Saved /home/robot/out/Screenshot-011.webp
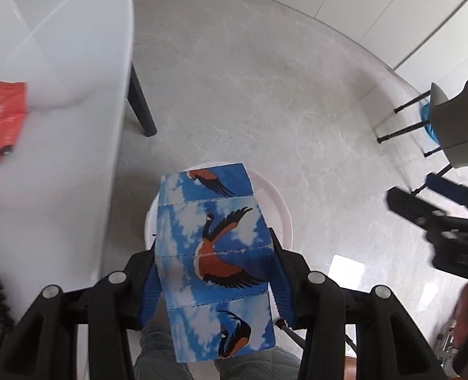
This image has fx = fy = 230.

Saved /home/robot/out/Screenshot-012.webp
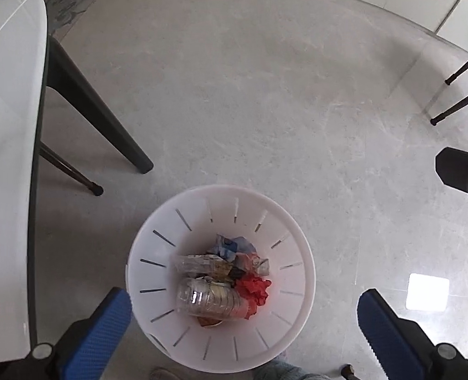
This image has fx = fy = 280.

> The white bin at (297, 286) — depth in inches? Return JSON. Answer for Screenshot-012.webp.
{"value_in": 14}
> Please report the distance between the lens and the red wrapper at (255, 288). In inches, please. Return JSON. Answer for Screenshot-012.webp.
{"value_in": 19}
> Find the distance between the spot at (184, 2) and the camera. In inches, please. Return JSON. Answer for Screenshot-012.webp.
{"value_in": 50}
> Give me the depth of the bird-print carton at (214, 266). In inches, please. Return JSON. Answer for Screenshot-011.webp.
{"value_in": 4}
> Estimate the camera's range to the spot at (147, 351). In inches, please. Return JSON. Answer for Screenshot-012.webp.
{"value_in": 30}
